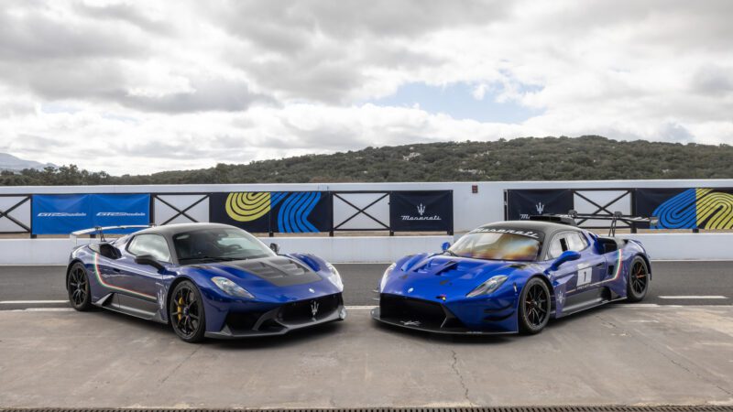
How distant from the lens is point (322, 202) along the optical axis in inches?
571

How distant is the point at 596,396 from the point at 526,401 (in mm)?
559

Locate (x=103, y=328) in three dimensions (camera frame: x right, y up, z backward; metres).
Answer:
(-3.02, -1.41, -6.73)

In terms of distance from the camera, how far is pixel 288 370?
503cm

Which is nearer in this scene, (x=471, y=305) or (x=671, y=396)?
(x=671, y=396)

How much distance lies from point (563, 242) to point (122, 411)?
209 inches

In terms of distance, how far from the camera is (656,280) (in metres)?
10.2

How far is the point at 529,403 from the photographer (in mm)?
4215

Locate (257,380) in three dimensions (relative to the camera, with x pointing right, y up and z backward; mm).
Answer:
(-883, -1420, -4762)

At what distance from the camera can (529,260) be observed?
22.0 ft

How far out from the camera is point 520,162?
162ft

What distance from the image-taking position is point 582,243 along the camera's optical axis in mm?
7531

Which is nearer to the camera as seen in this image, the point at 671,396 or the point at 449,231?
the point at 671,396

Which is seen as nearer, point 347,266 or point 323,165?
point 347,266

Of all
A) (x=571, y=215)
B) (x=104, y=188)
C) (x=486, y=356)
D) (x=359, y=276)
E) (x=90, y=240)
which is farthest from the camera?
(x=104, y=188)

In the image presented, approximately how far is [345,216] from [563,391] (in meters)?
12.2

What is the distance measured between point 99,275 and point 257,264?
2.31 meters

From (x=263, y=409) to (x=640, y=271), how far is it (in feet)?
20.4

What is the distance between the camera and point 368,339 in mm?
6094

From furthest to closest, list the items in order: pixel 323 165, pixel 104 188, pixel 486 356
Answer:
pixel 323 165, pixel 104 188, pixel 486 356

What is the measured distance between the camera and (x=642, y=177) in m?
44.2

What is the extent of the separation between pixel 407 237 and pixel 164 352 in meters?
8.84

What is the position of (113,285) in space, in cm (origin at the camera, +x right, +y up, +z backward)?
(-308, -96, -711)
